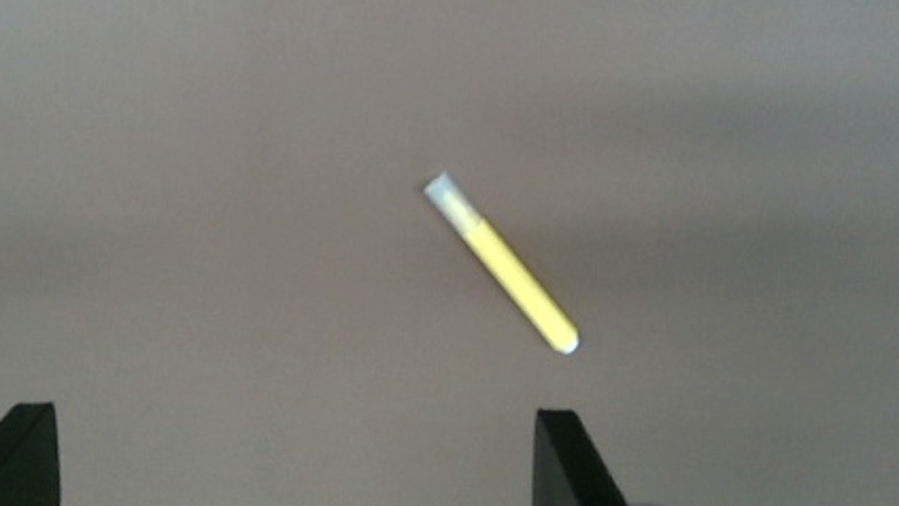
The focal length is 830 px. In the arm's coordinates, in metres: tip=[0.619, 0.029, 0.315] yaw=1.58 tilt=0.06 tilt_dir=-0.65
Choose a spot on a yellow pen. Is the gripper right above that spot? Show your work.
Yellow pen: at (483, 239)
Going straight down, the gripper lands at: (355, 142)
Gap right in the picture ≈ 0.074 m
Gap up in the picture ≈ -0.059 m
Picture right, in the arm's axes = (cos(yaw), sin(yaw)) = (cos(1.58), sin(1.58)) = (-0.009, 1.000)
Picture up, in the arm's axes = (-sin(yaw), cos(yaw)) = (-1.000, -0.009)
Move = gap right * picture right + gap up * picture up = 0.074 * (-0.009, 1.000) + (-0.059) * (-1.000, -0.009) = (0.058, 0.075) m
Goal = tip + move = (0.619, 0.029) + (0.058, 0.075) = (0.677, 0.104) m
Distance to move = sqrt(0.058^2 + 0.075^2) = 0.095 m
Lined up (within 0.02 m)? 0.095 >= 0.02, so no
